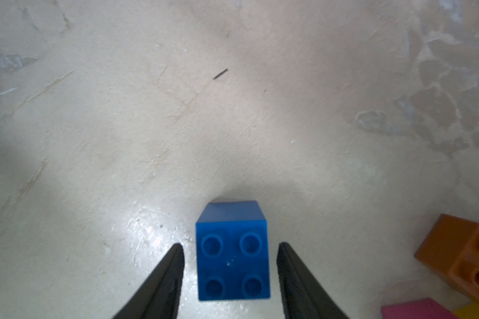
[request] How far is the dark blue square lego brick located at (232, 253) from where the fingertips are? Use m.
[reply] about 0.015 m
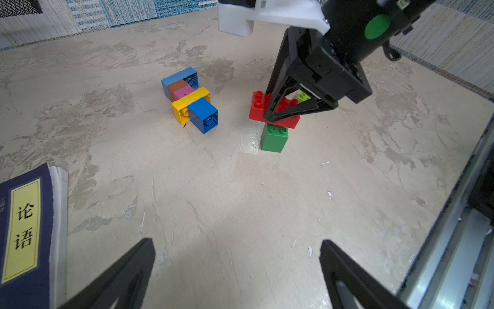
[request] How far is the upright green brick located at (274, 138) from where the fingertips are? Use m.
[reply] about 0.170 m
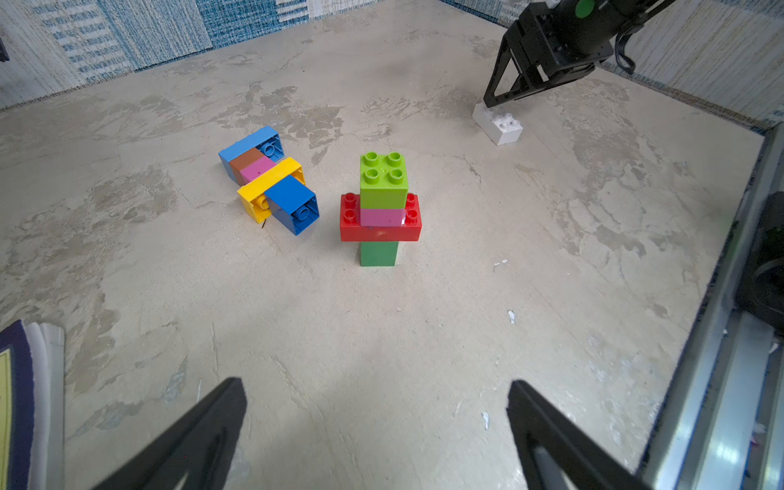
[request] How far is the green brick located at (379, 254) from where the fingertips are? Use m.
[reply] about 0.146 m
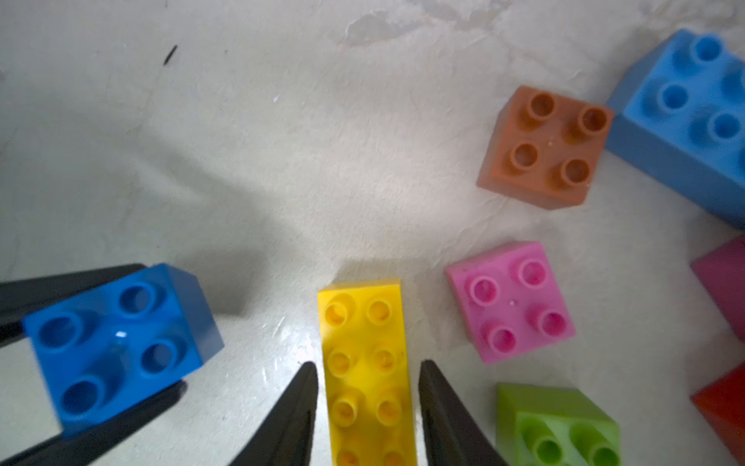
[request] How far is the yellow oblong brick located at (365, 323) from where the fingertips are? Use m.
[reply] about 0.020 m
